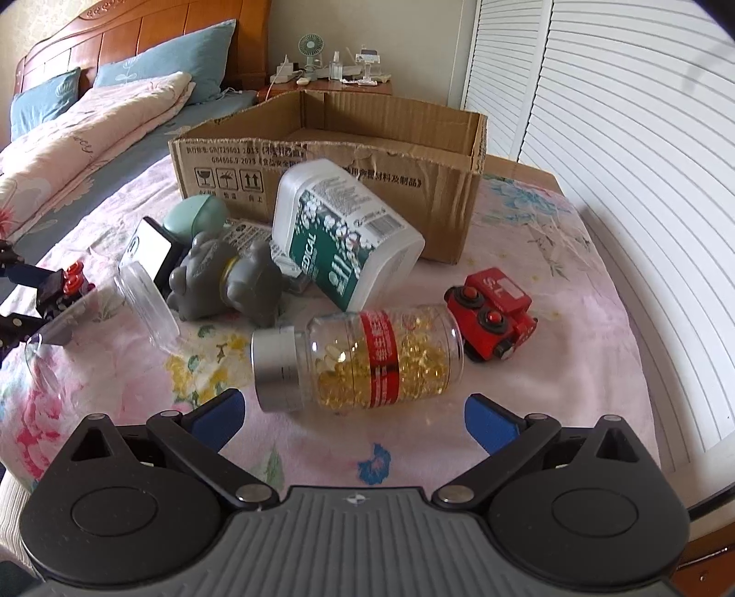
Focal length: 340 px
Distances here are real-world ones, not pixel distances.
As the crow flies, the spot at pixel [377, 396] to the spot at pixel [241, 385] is 76 millimetres.
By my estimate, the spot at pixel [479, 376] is 184 millimetres from the camera.
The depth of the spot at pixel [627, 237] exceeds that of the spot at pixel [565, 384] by 183 millimetres.
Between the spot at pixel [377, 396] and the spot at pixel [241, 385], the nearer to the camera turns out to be the spot at pixel [377, 396].
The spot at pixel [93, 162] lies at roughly 600 millimetres from the camera.
